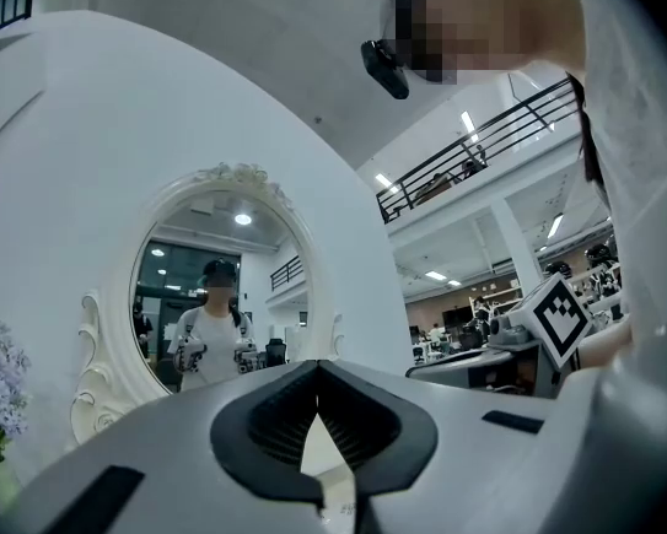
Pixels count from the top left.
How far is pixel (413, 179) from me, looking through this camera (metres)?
Somewhere near 3.320 m.
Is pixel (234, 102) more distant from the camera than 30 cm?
Yes.
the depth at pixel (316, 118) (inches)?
135.7 in from the camera.
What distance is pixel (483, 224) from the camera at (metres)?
About 2.688 m.
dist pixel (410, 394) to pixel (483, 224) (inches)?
Roughly 146.1 in.
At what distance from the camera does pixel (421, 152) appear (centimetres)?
Depth: 393.6 cm.
